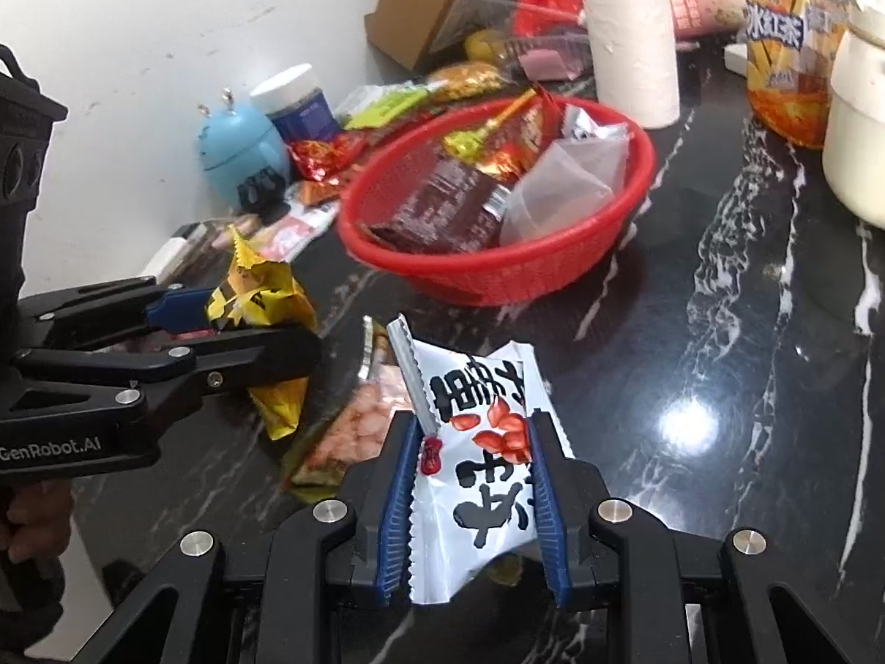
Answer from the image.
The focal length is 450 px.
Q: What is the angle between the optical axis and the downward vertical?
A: about 44 deg
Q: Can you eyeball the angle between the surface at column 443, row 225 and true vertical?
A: about 59 deg
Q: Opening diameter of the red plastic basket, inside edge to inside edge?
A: about 16.1 cm
